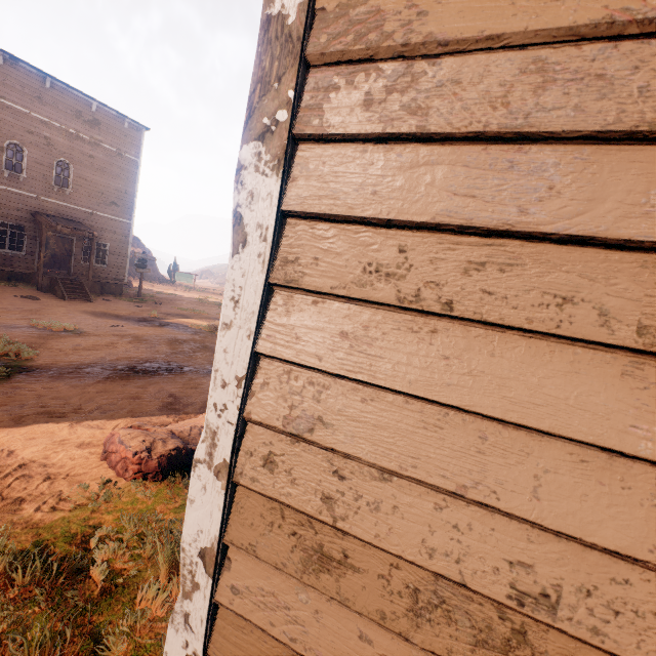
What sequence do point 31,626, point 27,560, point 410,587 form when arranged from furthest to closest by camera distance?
1. point 27,560
2. point 31,626
3. point 410,587

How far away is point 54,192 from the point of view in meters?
18.2

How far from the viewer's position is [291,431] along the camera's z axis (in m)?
0.97

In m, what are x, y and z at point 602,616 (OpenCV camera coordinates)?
(0.59, 0.62, 0.71)

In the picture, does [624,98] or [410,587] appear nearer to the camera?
[624,98]

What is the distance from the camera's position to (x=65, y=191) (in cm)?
1855

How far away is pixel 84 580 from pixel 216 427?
3003 mm

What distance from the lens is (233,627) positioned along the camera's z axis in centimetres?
108

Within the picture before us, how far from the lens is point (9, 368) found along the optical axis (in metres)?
6.62

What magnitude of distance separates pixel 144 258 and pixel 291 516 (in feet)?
85.2

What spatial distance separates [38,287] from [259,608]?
2195 cm

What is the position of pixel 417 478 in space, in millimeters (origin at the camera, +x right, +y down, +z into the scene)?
(229, 383, 836)

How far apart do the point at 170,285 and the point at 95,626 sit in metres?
46.4

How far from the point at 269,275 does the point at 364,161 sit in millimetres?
411

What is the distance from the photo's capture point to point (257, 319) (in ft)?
3.23

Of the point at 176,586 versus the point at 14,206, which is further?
the point at 14,206

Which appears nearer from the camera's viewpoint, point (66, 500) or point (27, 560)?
point (27, 560)

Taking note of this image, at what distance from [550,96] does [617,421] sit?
2.34 ft

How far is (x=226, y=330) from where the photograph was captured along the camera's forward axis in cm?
102

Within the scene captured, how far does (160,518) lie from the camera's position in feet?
11.4

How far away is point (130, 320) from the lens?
14.5 meters

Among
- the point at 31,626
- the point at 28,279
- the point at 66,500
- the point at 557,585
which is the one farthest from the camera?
the point at 28,279

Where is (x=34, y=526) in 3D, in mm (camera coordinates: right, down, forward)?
(-2859, 1931, 3193)
